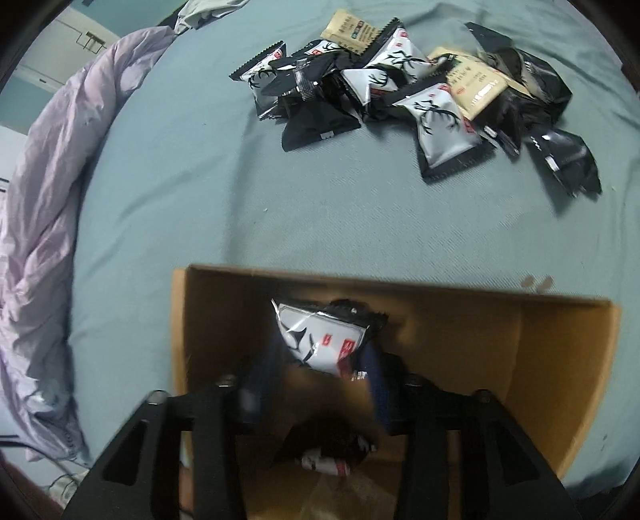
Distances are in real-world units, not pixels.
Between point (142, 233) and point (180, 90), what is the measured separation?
24.5cm

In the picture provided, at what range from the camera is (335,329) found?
98 millimetres

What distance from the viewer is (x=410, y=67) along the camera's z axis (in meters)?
0.113

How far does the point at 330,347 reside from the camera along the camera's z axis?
97mm

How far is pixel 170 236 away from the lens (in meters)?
0.195

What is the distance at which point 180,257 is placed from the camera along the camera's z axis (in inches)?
7.35

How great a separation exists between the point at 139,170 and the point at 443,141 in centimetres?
34.1

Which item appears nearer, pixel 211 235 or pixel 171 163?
pixel 211 235

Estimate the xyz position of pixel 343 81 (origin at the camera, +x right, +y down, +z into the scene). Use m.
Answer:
(0.016, -0.131, 0.132)

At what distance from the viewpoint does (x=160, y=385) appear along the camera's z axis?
0.183 meters

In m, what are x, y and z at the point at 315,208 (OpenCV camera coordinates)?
(-0.003, -0.041, 0.156)

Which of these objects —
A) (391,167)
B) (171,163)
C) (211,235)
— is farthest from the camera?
(171,163)

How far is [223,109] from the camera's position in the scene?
0.666ft

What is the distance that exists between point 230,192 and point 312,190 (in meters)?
0.068

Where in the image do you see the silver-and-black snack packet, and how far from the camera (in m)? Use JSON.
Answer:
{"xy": [320, 340], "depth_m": 0.098}

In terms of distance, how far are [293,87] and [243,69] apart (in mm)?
65

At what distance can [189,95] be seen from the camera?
0.240 metres

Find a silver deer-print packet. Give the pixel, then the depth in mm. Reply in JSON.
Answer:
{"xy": [444, 123], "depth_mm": 112}

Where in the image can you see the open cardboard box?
(568, 360)

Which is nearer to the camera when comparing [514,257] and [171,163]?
[514,257]
